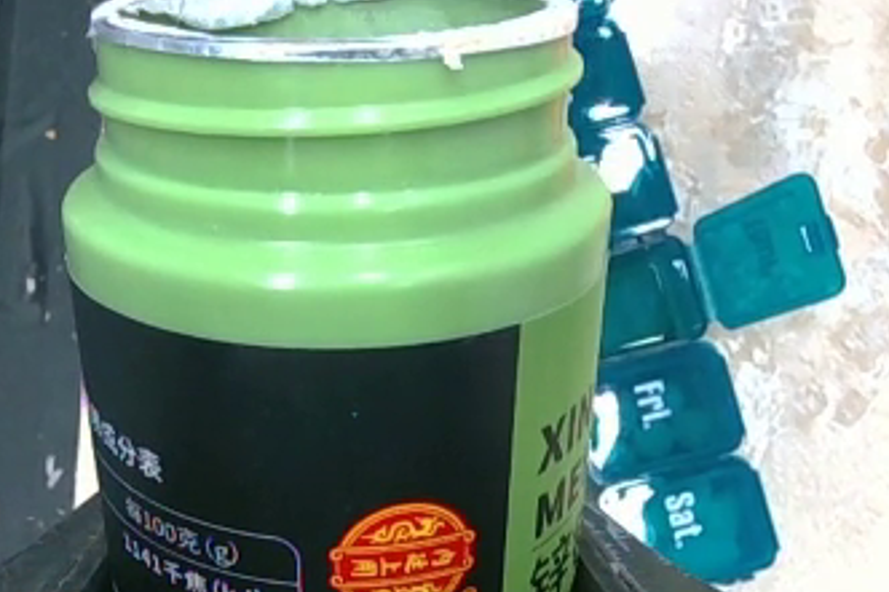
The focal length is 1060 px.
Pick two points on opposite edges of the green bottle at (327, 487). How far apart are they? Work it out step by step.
Physical span ≈ 4.5 cm
Edges: (103, 487), (585, 487)
Span in the image = 585 - 103 = 482 px
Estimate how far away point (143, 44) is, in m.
0.078
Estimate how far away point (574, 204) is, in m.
0.088
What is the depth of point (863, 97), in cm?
28.3
